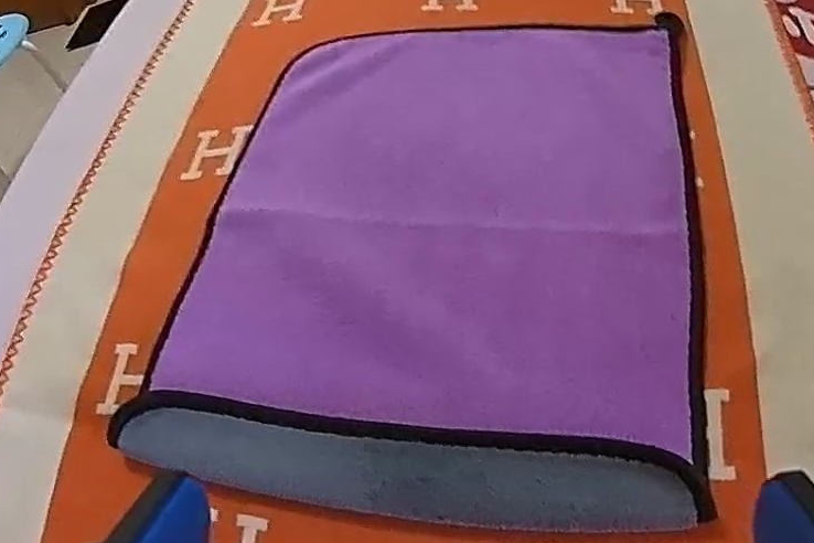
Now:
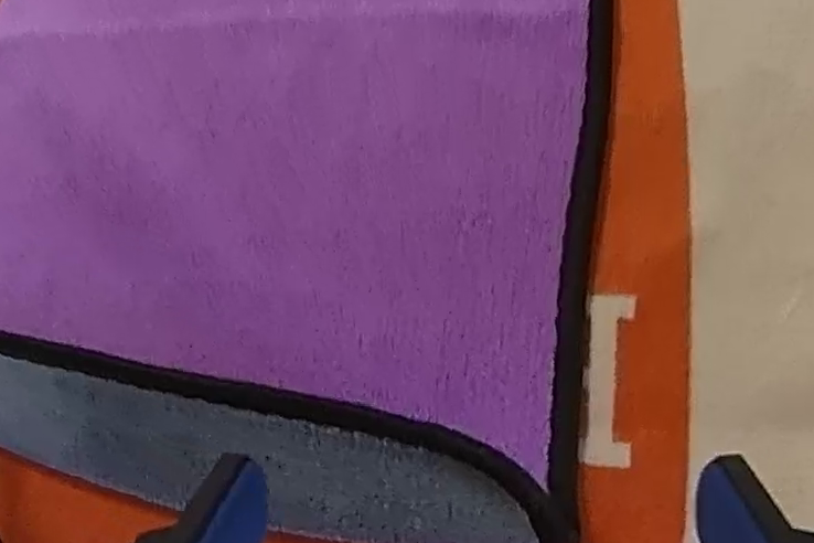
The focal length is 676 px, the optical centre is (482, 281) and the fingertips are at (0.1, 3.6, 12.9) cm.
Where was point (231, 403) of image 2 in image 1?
[517, 448]
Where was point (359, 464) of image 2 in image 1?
[595, 476]
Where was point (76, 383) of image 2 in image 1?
[387, 447]
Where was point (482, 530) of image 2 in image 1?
[665, 511]
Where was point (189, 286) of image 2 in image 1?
[467, 387]
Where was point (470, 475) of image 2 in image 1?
[662, 475]
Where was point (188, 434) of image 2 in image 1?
[480, 472]
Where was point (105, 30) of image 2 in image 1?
[352, 217]
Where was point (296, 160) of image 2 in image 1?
[525, 316]
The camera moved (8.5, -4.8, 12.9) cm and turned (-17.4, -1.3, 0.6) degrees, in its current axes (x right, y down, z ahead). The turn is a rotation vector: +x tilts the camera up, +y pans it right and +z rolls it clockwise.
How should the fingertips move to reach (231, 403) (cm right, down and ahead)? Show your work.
Match in image 1: (517, 448)
Lens distortion: significant, but it mostly cancels in the depth
Without the rotation = (517, 448) rotated by (17.4, 1.3, -0.6) degrees = (532, 239)
Shift in x = 532 - 231 = 301 px
Pixels from centre = 532 - 482 = 50 px
Depth = (focal length * move right - pixels from centre * move ahead) / shift = (676 * 8.5 - 50 * 12.9) / 301 = (5746 - 645) / 301 = 5101 / 301 = 16.9 cm
Right of the camera ~ -6.7 cm
Down from the camera ~ 3.2 cm
From the fingertips = (right, down, depth) - fingertips = (-6.7, 3.2, 16.9) - (0.1, 3.6, 12.9) = (-6.8, -0.4, 4.0) cm
If I closed now, would that point be between the fingertips? no
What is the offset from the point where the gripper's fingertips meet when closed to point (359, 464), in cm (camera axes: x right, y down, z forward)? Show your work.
Match in image 1: (595, 476)
Lens distortion: small
Without the rotation = (595, 476) rotated by (17.4, 1.3, -0.6) degrees = (607, 265)
Shift in x = 607 - 359 = 248 px
Pixels from centre = 607 - 482 = 125 px
Depth = (focal length * move right - pixels from centre * move ahead) / shift = (676 * 8.5 - 125 * 12.9) / 248 = (5746 - 1612.5) / 248 = 4133.5 / 248 = 16.7 cm
Right of the camera ~ -3.2 cm
Down from the camera ~ 4.7 cm
From the fingertips = (right, down, depth) - fingertips = (-3.2, 4.7, 16.7) - (0.1, 3.6, 12.9) = (-3.3, 1.1, 3.8) cm
If I closed now, would that point be between the fingertips? no
